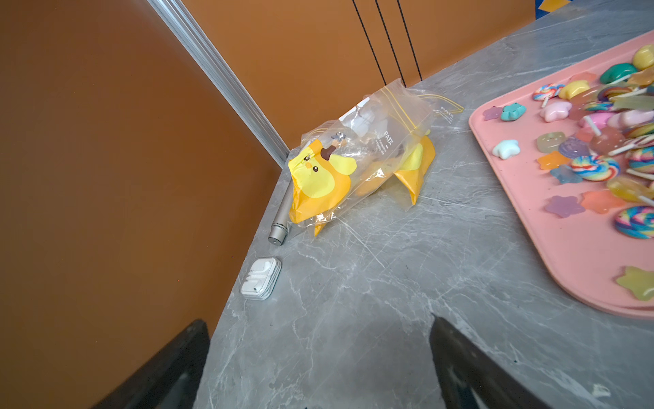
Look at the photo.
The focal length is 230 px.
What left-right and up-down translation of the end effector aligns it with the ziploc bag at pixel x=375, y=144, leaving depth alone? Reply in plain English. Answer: The move is 2.7 inches to the right and 0.8 inches up.
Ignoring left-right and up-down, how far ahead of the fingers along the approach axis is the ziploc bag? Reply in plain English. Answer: 8.4 inches.
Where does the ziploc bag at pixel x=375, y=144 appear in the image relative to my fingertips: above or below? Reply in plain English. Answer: In the image, the ziploc bag at pixel x=375, y=144 is above the fingertips.
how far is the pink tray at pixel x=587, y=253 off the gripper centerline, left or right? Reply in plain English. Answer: Around 7.6 inches to the right.
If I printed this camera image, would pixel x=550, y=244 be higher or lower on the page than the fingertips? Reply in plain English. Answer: In the camera image, pixel x=550, y=244 appears higher than the fingertips.
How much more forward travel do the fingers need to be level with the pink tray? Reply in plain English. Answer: About 2.7 inches, forward only.
